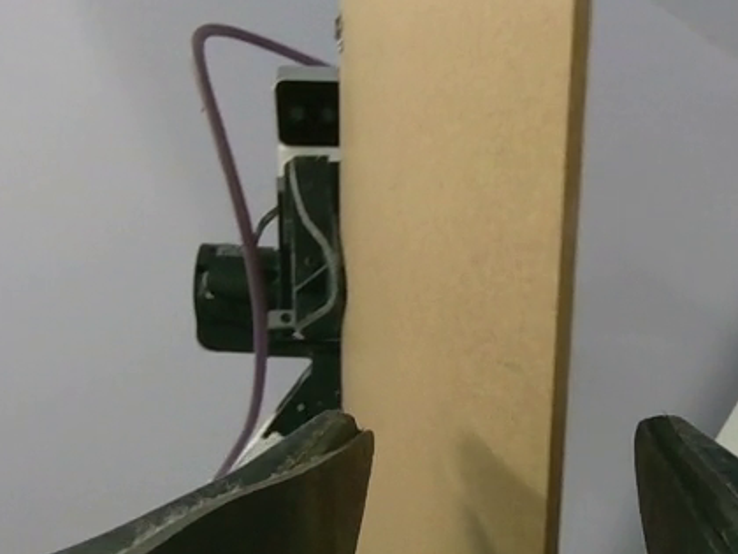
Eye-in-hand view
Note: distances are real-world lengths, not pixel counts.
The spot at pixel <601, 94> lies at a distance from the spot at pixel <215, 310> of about 51.9 cm.
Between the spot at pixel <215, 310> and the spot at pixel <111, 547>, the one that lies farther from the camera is the spot at pixel <215, 310>.
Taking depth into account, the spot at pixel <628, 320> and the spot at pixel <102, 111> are 58.6 cm apart.
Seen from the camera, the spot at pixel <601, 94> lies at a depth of 81.8 cm.
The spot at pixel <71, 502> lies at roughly 83.1 cm from the camera.
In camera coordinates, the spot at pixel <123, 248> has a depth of 82.3 cm.
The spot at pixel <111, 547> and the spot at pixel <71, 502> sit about 82.0 cm from each other.
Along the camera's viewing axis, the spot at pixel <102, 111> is 81.7 cm out.
